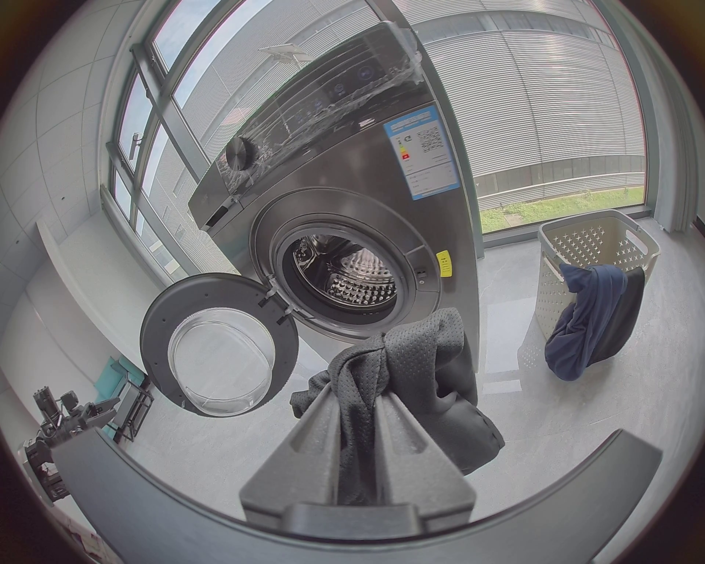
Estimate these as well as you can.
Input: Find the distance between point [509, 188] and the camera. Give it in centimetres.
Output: It's about 76.1 centimetres away.
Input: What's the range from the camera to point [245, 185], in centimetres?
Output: Depth: 29.8 centimetres.
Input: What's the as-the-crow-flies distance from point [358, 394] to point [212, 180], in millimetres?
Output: Estimated: 469 millimetres.
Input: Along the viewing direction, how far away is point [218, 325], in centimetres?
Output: Roughly 40.9 centimetres from the viewpoint.
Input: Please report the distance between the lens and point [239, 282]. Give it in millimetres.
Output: Somewhere near 438 millimetres.
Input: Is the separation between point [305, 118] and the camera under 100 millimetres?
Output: no
